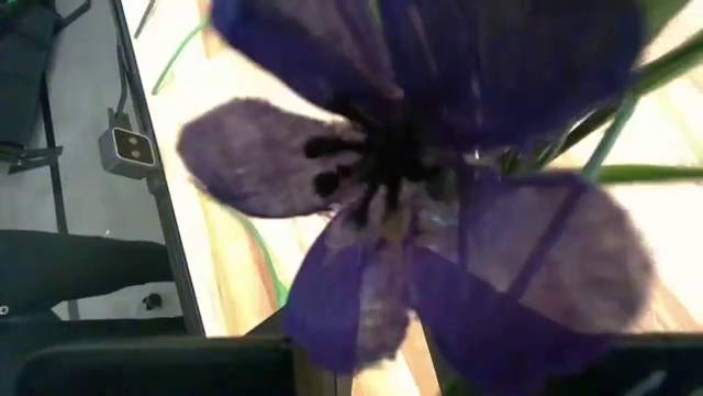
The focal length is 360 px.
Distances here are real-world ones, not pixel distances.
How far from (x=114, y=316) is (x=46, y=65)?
5.516 feet

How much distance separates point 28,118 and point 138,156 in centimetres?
236.0

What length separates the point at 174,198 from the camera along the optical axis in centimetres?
40.3

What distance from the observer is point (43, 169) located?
1993 mm

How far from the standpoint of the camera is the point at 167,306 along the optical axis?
58.14 inches

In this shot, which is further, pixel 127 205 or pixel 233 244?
pixel 127 205

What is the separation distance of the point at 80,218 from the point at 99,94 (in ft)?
2.205

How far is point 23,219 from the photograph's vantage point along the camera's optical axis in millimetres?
1973

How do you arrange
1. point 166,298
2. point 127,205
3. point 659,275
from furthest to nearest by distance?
point 127,205
point 166,298
point 659,275

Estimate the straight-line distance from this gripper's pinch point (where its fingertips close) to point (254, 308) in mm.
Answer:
268

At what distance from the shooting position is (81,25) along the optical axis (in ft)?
6.838

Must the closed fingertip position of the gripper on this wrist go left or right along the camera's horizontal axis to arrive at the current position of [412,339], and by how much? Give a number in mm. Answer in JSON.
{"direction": "right", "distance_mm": 32}

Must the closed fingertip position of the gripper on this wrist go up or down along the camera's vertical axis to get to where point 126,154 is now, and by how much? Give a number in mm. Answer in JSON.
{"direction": "up", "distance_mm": 66}

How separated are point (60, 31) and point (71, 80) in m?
0.410

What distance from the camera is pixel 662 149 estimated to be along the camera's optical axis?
0.239 m

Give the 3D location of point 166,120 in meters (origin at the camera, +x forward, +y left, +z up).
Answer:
(0.431, 0.234, 0.094)

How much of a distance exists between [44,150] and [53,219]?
439 millimetres

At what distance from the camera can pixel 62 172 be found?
76.01 inches

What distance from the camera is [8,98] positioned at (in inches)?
76.47

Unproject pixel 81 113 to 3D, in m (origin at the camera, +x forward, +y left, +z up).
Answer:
(1.939, 1.527, 0.463)

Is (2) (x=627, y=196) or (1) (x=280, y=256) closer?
(2) (x=627, y=196)

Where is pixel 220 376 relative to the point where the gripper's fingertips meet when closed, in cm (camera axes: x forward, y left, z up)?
(-7.4, 2.4, 0.1)

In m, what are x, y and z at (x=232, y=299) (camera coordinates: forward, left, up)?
(0.349, 0.124, -0.100)

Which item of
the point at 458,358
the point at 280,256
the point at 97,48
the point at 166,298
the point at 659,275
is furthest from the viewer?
the point at 97,48

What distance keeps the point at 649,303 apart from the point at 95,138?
2.299 meters

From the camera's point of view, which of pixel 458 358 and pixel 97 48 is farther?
pixel 97 48

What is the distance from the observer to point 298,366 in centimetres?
3.6
